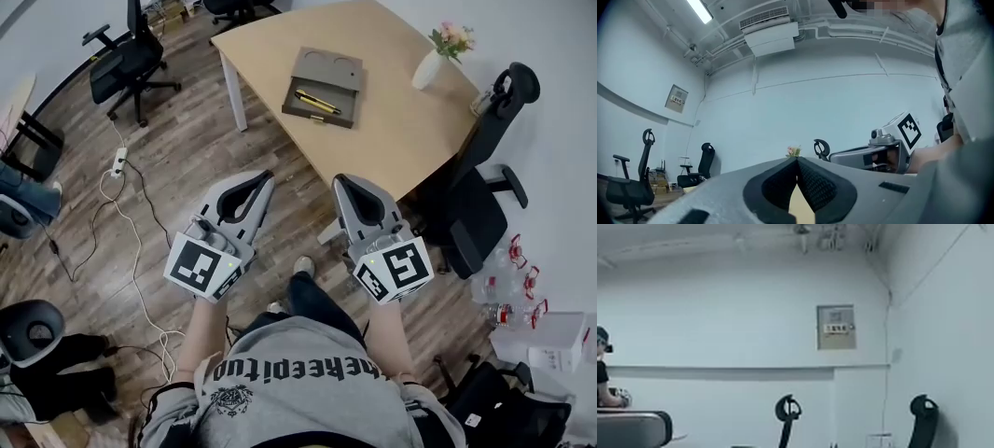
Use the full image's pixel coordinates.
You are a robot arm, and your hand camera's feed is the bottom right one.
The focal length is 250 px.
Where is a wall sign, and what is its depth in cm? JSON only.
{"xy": [836, 326], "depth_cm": 313.8}
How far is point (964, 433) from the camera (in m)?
1.498
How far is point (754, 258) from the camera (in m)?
3.431
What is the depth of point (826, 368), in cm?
307.6
